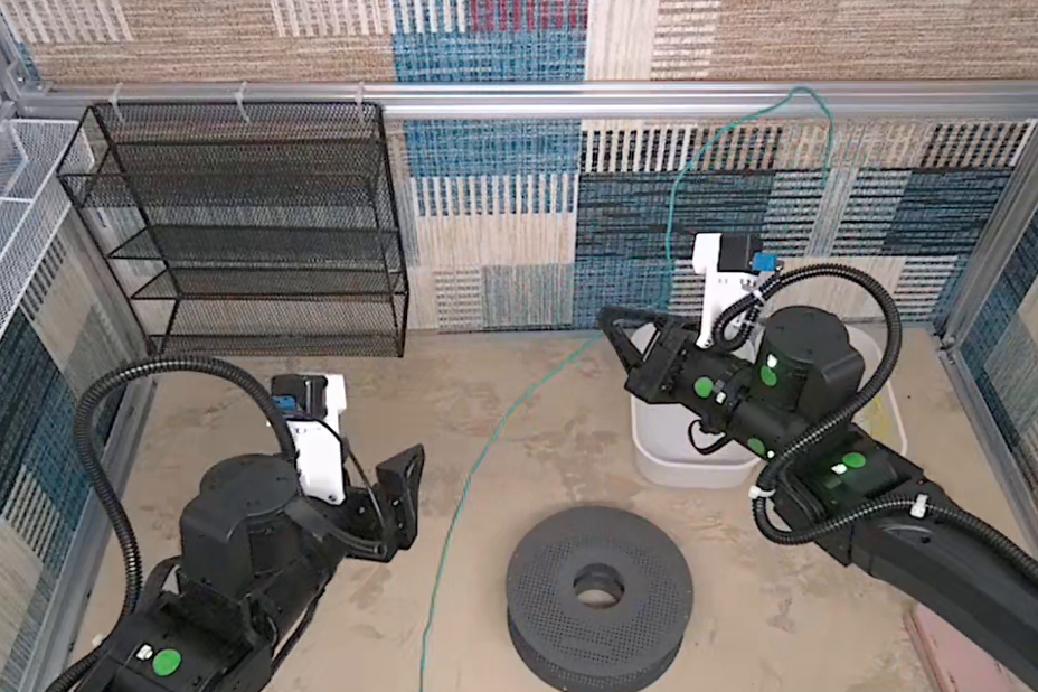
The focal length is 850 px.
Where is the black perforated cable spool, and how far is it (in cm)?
(626, 647), 86.1 cm
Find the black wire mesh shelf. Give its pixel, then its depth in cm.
(225, 230), 112.7 cm
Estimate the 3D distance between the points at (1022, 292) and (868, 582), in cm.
46.6
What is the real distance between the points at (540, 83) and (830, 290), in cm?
54.3
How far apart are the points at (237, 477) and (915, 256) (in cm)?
104.0
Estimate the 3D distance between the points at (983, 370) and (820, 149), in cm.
42.3
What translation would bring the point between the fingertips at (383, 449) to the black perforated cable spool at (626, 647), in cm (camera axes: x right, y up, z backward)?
22.2, -20.7, -16.2
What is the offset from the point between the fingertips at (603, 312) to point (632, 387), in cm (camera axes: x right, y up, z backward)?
1.6, -6.8, 6.9
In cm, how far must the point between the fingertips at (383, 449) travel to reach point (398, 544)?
10.2
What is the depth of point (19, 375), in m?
0.98
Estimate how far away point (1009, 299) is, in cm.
116.1
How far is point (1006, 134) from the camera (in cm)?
105.2
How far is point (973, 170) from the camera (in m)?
1.09
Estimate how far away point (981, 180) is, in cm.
110.3
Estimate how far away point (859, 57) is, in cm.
97.2
